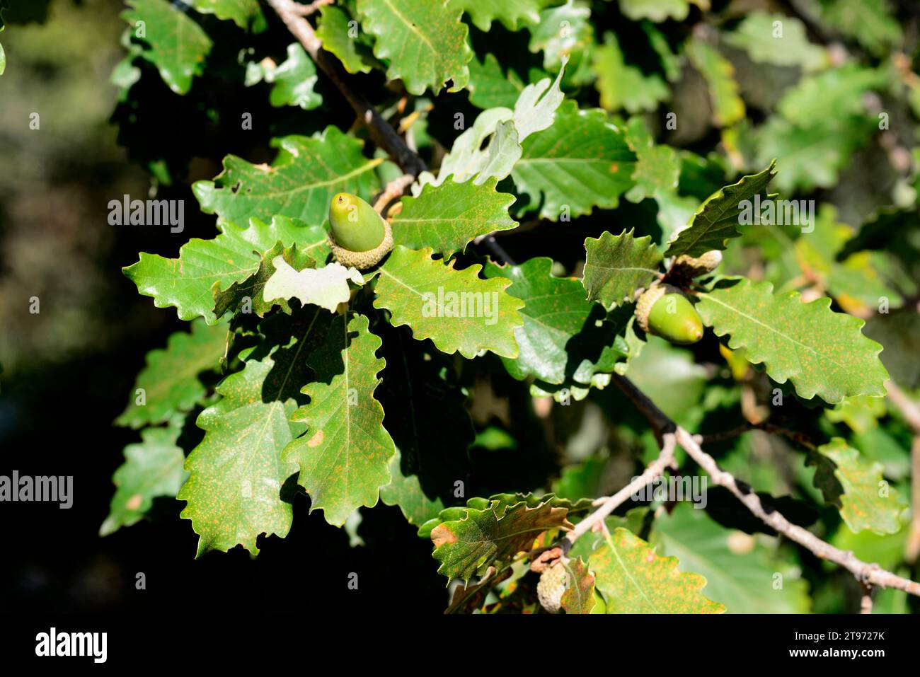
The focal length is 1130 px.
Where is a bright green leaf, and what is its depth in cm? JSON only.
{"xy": [796, 340], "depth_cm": 30.4}
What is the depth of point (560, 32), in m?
0.374
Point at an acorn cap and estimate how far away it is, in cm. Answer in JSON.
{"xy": [362, 256], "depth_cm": 29.8}
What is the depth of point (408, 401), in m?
0.329
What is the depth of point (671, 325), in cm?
30.6
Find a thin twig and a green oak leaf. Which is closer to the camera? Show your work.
Thin twig: at (625, 491), depth ≈ 31.8 cm
Green oak leaf: at (342, 425), depth ≈ 28.7 cm
Compare the depths: 28.7 < 31.8
Closer: green oak leaf
